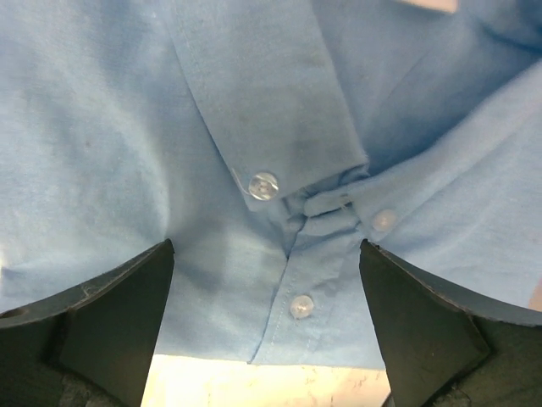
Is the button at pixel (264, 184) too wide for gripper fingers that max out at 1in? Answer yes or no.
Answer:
no
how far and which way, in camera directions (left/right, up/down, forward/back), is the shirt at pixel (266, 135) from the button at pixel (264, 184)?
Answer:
0.0in to the right, then 0.8in up, then 0.2in back
